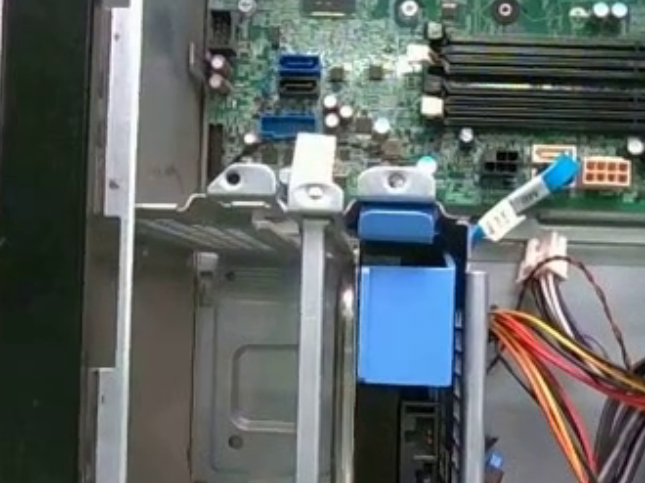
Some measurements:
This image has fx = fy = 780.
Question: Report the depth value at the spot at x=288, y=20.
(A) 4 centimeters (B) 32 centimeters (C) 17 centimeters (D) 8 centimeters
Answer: B

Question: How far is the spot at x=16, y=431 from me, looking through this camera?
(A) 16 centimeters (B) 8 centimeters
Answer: A

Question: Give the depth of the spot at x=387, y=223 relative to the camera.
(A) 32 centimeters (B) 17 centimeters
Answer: B

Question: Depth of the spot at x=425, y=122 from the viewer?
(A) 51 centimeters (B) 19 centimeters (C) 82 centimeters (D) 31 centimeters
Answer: D

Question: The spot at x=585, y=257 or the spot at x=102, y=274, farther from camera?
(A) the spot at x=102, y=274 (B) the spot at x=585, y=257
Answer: B

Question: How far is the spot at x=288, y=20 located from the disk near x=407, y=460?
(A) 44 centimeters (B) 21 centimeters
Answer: B

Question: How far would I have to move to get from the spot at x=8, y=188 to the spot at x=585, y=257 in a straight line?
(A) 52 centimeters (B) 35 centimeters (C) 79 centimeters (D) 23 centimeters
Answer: D

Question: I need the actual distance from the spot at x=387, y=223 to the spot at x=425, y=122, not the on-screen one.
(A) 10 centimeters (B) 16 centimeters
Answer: B

